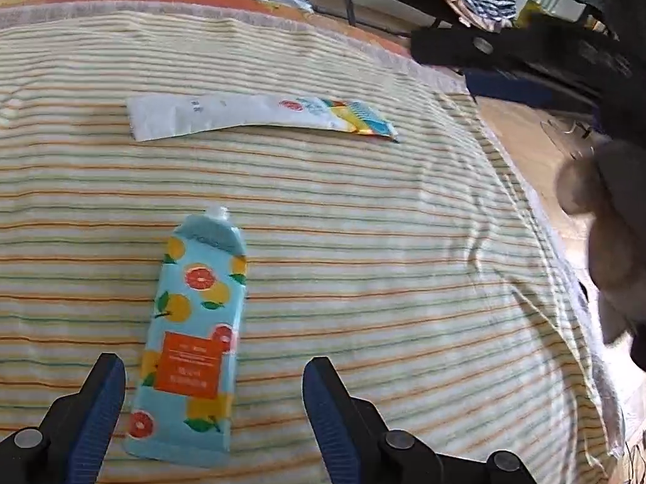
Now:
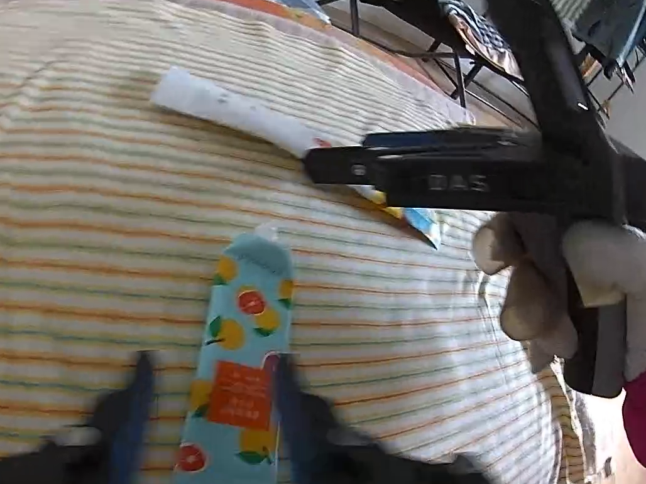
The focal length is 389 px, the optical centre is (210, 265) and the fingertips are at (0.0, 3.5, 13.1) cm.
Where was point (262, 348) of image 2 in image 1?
[210, 320]
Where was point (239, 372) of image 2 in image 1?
[187, 343]
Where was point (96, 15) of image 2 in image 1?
[69, 34]
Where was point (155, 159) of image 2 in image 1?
[117, 159]
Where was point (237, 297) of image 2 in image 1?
[185, 274]
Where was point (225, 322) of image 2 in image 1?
[173, 298]
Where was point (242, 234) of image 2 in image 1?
[190, 216]
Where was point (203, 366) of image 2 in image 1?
[152, 339]
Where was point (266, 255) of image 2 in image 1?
[214, 234]
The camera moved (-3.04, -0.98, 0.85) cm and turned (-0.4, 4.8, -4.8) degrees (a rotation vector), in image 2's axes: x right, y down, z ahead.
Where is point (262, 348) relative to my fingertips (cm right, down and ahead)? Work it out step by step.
In image 1: (210, 320)
Lens distortion: small
Corrected for the turn = (210, 320) rotated by (0.4, -4.8, 4.8) degrees = (173, 316)
Shift in x = 173 - 262 = -89 px
Pixels from centre = 173 - 210 = -37 px
Depth = (focal length * move right - pixels from centre * move ahead) / shift = (389 * (-3.04) - (-37) * 0.85) / (-89) = (-1182.56 - (-31.45)) / (-89) = -1151.11 / (-89) = 12.9 cm
Right of the camera = (x - centre x) * depth / focal length = (262 - 210) * 12.9 / 389 = 1.7 cm
Down from the camera = (y - centre y) * depth / focal length = (348 - 265) * 12.9 / 389 = 2.8 cm
Offset = (right, down, depth) - fingertips = (1.7, 2.8, 12.9) - (0.0, 3.5, 13.1) = (1.7, -0.7, -0.2) cm
Is that point where the fingertips would close? yes
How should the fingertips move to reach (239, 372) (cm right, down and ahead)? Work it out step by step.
In image 1: (187, 343)
Lens distortion: small
Corrected for the turn = (187, 343) rotated by (0.4, -4.8, 4.8) degrees = (148, 337)
Shift in x = 148 - 239 = -91 px
Pixels from centre = 148 - 210 = -62 px
Depth = (focal length * move right - pixels from centre * move ahead) / shift = (389 * (-3.04) - (-62) * 0.85) / (-91) = (-1182.56 - (-52.7)) / (-91) = -1129.86 / (-91) = 12.4 cm
Right of the camera = (x - centre x) * depth / focal length = (239 - 210) * 12.4 / 389 = 0.9 cm
Down from the camera = (y - centre y) * depth / focal length = (372 - 265) * 12.4 / 389 = 3.4 cm
Offset = (right, down, depth) - fingertips = (0.9, 3.4, 12.4) - (0.0, 3.5, 13.1) = (0.9, -0.1, -0.7) cm
Is that point where the fingertips would close? yes
